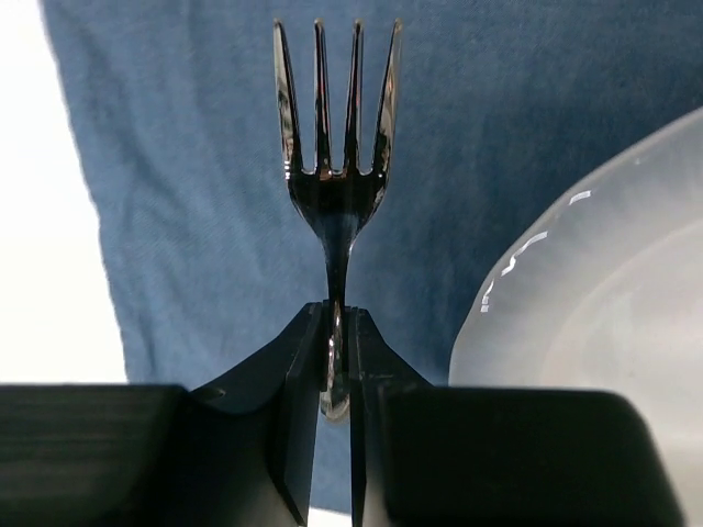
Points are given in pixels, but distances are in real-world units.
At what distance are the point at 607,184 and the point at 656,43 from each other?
46 millimetres

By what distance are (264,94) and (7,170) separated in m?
0.129

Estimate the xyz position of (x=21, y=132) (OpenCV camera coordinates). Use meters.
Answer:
(-0.137, -0.056, 0.177)

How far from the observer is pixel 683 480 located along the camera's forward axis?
0.181 metres

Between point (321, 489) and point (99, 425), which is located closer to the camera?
point (99, 425)

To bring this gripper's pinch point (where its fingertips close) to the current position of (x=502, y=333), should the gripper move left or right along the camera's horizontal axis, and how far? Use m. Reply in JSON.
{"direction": "right", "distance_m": 0.058}

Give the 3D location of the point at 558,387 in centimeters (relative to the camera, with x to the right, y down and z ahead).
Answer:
(8.7, 5.0, 18.0)

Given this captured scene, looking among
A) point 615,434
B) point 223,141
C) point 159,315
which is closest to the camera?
point 615,434

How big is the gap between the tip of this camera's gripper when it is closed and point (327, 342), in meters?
0.017

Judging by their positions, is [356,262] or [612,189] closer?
[612,189]

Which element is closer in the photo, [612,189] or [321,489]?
[612,189]

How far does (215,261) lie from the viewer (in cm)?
18.7

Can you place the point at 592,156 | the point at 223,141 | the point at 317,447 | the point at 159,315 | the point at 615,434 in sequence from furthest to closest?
the point at 317,447
the point at 159,315
the point at 223,141
the point at 592,156
the point at 615,434

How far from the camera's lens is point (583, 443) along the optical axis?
0.104 feet

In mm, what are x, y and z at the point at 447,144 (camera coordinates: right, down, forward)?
(32, -41, 144)

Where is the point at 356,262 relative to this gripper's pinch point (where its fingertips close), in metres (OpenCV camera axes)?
(0.008, -0.019, 0.023)

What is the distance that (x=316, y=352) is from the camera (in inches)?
4.97

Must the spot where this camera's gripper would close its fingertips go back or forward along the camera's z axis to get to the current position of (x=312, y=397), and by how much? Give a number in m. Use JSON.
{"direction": "back", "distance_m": 0.023}

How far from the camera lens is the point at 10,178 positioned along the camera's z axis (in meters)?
0.190

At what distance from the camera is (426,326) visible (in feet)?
0.584

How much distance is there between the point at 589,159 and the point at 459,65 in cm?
5.2

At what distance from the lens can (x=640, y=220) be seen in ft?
0.391

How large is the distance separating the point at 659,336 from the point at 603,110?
0.088 meters

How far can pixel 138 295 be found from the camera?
0.681 ft

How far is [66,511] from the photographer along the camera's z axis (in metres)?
0.029

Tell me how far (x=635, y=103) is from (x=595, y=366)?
0.327ft

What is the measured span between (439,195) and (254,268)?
0.273 feet
